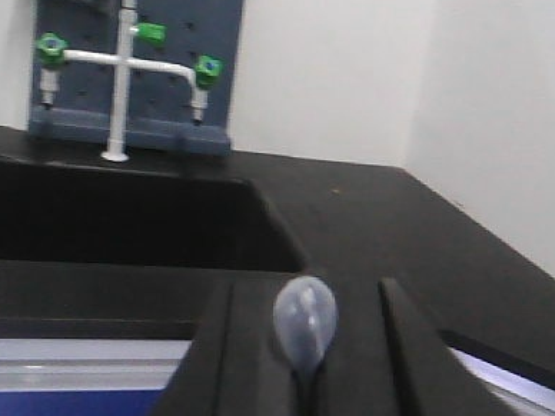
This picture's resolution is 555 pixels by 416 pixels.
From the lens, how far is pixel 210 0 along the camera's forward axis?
1.383 m

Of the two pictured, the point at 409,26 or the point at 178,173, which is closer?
the point at 178,173

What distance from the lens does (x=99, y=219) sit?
4.202ft

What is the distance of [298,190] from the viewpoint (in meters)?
1.300

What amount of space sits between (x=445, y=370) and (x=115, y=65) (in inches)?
48.97

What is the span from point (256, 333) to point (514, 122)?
1.208 metres

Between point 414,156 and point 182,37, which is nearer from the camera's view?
point 182,37

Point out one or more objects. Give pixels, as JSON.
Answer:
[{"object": "transparent chemical", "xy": [305, 326]}]

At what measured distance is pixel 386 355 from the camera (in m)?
0.102

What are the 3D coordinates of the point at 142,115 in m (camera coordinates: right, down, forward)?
(-0.273, -0.188, 1.427)

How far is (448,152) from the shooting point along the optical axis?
1.442 meters

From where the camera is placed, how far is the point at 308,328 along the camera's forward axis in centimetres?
10.3

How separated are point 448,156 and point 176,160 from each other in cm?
55.1

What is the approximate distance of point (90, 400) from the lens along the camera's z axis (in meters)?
0.797

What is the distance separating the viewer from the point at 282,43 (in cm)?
147.1

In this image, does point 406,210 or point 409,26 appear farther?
point 409,26

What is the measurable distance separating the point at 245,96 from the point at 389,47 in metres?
0.340

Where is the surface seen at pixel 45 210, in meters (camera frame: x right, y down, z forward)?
(-0.403, 0.004, 1.253)
